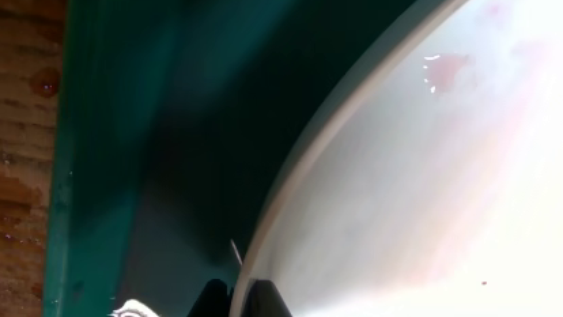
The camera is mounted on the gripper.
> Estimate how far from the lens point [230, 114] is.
roughly 0.081 m
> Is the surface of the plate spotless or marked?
It is marked with a reddish wet spot.
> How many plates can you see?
There is one plate.
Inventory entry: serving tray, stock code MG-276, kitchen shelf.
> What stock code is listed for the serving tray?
MG-276
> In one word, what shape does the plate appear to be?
Round
